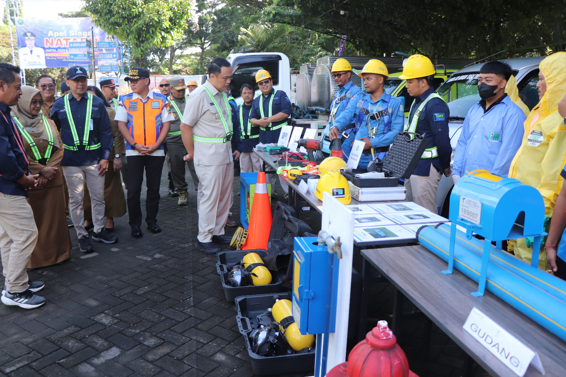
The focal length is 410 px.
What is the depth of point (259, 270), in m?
3.531
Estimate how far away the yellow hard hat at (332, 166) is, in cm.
369.3
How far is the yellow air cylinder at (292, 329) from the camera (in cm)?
268.6
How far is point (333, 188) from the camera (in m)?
3.154
